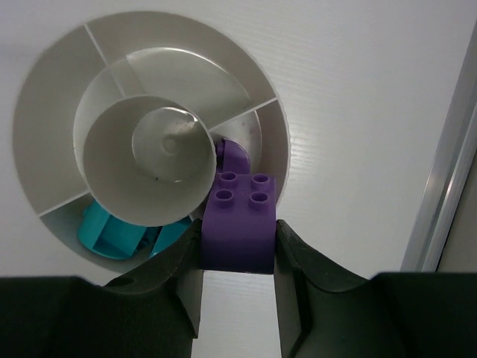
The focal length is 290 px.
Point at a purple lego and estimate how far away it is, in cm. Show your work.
Location: (237, 244)
Edges: (202, 220), (275, 224)
Apparent span = √((275 − 202)² + (224 − 220)²) = 73 px
Physical span ≈ 3.1 cm
Distance = focal length × physical span / apparent span = 290 × 3.1 / 73 = 12.3 cm
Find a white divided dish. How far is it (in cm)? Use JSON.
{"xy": [194, 76], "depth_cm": 21.7}
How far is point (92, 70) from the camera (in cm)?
19.1
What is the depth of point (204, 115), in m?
0.23
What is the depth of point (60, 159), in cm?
19.1
